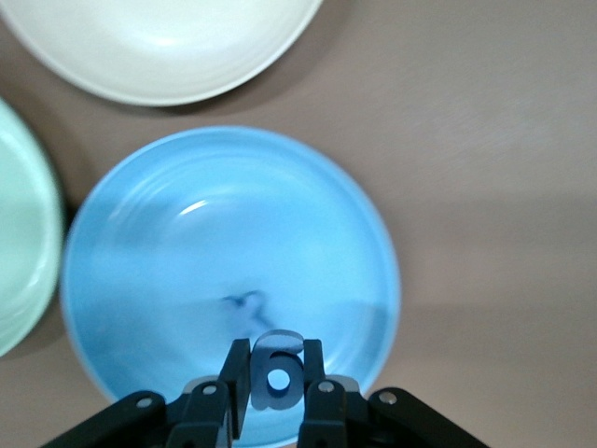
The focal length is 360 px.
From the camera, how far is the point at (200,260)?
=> About 23.3 centimetres.
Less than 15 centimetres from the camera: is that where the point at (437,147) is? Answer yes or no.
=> No.
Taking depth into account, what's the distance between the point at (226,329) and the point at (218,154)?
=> About 11.3 centimetres.
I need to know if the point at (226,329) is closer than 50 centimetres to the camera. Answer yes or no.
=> Yes.
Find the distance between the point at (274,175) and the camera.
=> About 21.6 centimetres.
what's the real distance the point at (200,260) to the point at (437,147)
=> About 16.6 centimetres.
